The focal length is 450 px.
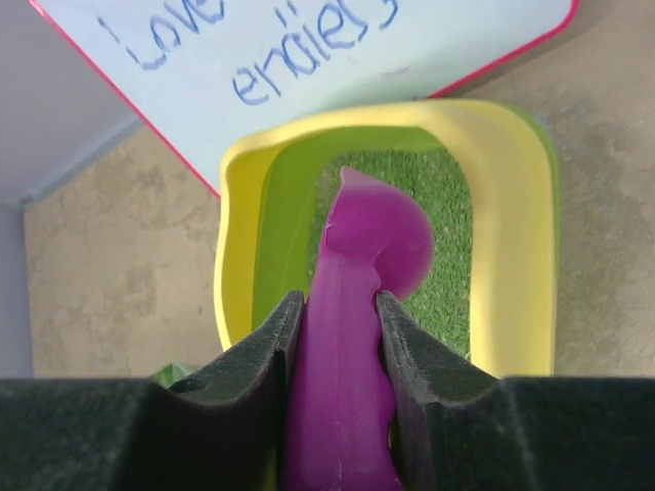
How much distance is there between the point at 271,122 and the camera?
0.467 metres

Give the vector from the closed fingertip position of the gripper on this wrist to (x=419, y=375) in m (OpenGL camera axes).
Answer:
(0.012, -0.005, 0.073)

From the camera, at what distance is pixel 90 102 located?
0.681m

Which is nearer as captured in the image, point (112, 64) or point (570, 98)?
point (570, 98)

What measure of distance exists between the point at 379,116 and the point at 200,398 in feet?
0.881

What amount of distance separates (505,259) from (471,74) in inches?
8.27

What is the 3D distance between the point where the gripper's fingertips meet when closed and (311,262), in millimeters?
346

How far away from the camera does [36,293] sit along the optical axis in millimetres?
874

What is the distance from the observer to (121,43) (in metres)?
0.443

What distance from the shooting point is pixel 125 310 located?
70.7 cm

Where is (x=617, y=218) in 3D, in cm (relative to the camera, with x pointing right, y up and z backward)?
(23.3, 2.2, -34.6)

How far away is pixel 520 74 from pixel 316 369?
0.391 meters

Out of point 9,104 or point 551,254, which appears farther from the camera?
point 9,104

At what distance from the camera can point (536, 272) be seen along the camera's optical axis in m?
0.282

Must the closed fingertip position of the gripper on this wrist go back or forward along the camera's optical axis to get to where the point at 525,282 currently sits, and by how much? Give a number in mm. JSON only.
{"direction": "forward", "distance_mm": 125}

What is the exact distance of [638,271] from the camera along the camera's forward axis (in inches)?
13.20

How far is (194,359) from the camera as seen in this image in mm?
609

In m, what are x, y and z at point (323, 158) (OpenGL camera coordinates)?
(-0.003, 0.093, -0.475)

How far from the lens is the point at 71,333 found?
79.2 cm

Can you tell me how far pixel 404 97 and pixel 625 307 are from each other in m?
0.262

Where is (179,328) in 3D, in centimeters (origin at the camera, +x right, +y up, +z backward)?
(-20.8, -11.8, -63.2)

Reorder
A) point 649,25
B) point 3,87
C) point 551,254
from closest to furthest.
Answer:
1. point 551,254
2. point 649,25
3. point 3,87

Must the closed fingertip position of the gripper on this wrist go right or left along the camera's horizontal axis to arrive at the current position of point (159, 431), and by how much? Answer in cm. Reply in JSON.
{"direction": "left", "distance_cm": 1.9}

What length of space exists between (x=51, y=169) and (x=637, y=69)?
916 millimetres

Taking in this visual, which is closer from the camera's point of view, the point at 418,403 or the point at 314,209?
the point at 418,403

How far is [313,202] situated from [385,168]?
9.2 cm

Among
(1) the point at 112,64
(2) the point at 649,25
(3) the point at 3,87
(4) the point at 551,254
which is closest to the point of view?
(4) the point at 551,254
